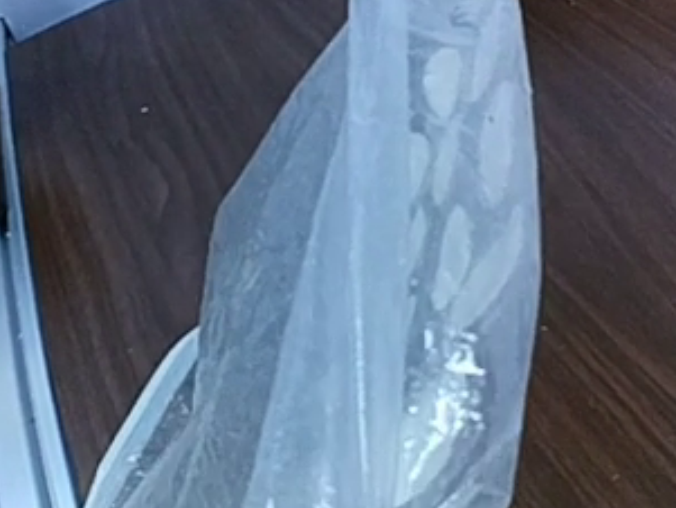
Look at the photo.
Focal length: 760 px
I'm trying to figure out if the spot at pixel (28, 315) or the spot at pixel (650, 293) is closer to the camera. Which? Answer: The spot at pixel (650, 293).
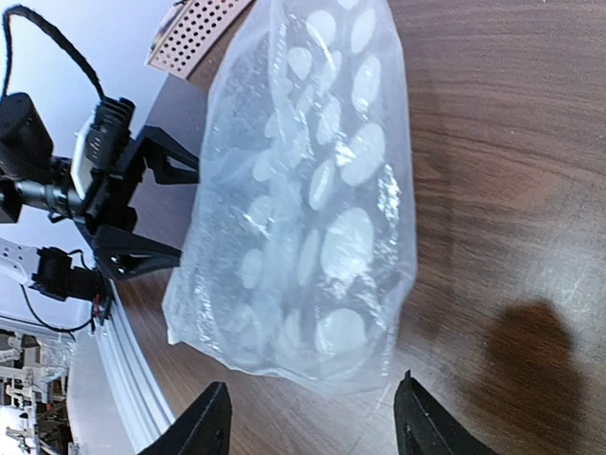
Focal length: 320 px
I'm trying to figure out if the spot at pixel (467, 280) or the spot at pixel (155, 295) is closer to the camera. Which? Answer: The spot at pixel (467, 280).
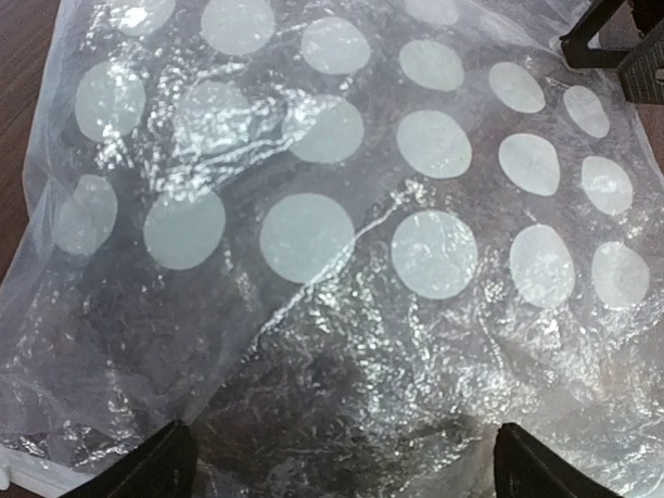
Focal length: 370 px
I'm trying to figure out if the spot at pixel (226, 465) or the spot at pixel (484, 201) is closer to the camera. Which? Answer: The spot at pixel (226, 465).
